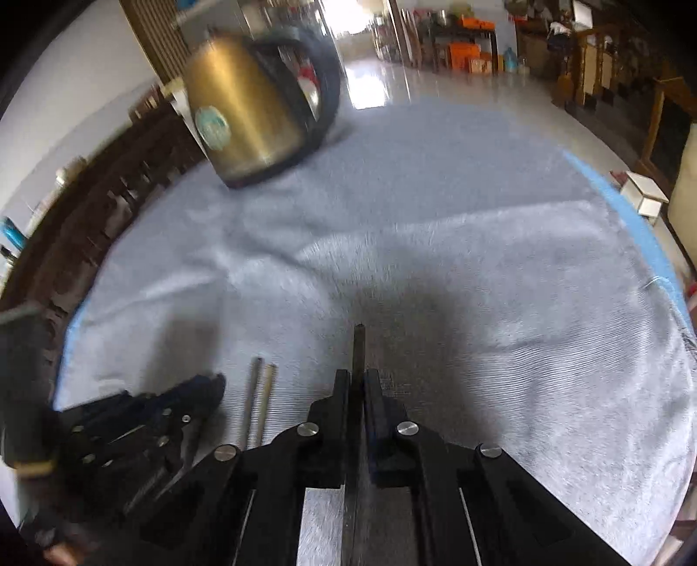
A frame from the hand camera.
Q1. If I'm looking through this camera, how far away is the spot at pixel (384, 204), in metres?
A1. 0.215

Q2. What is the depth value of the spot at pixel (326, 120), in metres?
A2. 0.260

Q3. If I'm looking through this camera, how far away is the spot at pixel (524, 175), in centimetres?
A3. 19.8

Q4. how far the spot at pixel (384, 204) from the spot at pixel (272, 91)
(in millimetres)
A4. 192

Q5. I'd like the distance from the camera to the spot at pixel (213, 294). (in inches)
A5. 8.4

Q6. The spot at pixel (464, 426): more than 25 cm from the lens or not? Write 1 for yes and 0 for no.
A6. 0

